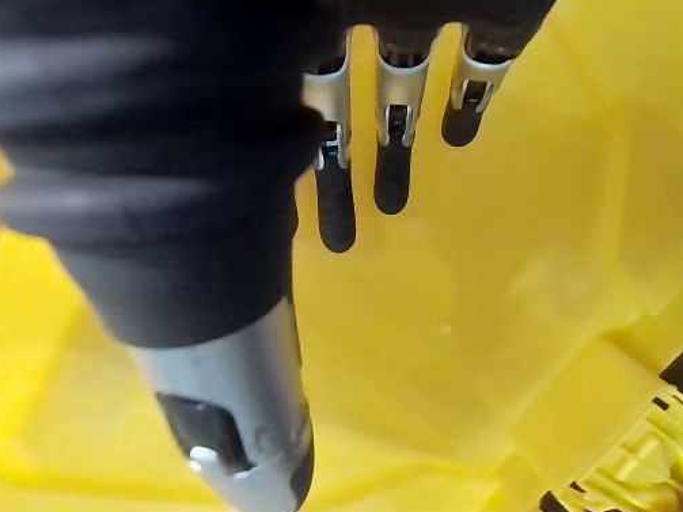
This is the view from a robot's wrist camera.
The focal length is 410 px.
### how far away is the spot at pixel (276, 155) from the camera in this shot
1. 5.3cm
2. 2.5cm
1.

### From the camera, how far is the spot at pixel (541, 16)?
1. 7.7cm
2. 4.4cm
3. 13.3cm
1.

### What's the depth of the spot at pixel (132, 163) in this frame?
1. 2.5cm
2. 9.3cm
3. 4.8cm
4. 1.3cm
3.

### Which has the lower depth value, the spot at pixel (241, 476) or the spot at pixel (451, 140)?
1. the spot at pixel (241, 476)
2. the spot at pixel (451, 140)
1.

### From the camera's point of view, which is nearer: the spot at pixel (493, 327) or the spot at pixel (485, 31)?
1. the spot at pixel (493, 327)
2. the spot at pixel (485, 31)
2.

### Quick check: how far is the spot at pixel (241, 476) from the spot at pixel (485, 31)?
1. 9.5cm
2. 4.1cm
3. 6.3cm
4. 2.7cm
1.

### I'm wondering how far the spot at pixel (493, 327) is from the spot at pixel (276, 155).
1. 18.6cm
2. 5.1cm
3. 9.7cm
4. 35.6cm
1.

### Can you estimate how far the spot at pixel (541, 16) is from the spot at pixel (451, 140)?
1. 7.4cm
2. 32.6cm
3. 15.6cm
1.

